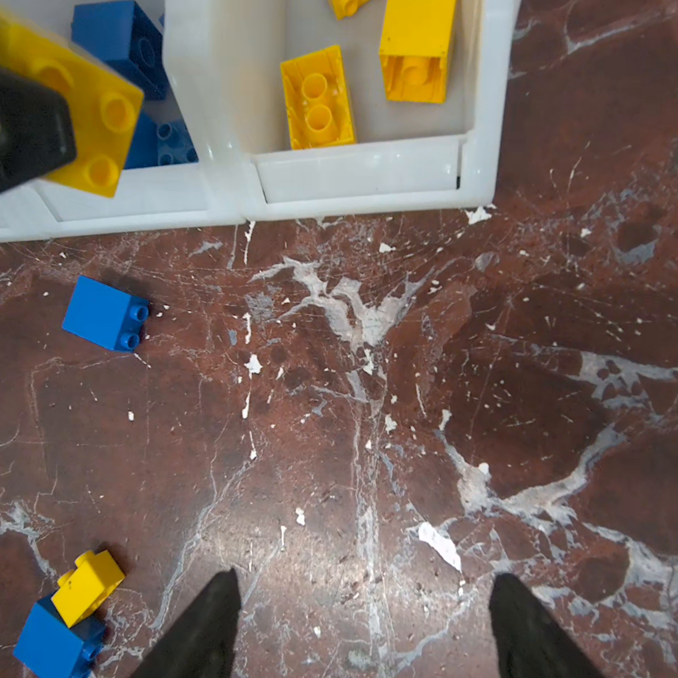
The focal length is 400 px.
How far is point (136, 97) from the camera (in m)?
0.12
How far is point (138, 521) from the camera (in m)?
0.24
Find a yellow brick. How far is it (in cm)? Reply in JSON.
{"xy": [320, 120], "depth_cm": 20.5}
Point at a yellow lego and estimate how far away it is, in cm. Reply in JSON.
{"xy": [399, 48], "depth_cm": 18.5}
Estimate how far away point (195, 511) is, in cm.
22.9
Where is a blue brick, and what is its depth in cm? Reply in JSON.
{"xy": [105, 316], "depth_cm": 23.1}
